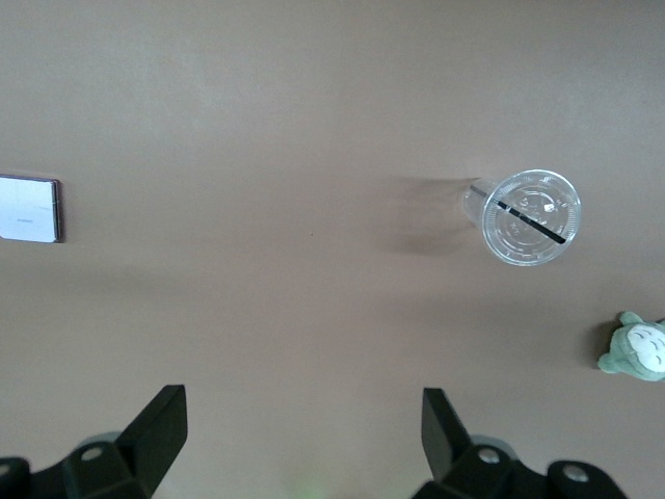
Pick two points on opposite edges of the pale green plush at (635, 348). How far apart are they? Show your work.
Actual span: about 8.0 cm
Edge pixels: (630, 374), (641, 318)
Span in the image = sqrt((641 - 630)^2 + (374 - 318)^2) = 57 px
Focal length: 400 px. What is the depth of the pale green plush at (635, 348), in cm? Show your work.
Depth = focal length * actual span / span in the image = 400 * 8.0 / 57 = 56.1 cm
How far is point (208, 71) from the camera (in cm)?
50.2
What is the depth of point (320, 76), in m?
0.501
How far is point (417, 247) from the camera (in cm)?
55.5
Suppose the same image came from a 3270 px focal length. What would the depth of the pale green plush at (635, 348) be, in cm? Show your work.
Depth = focal length * actual span / span in the image = 3270 * 8.0 / 57 = 458.9 cm
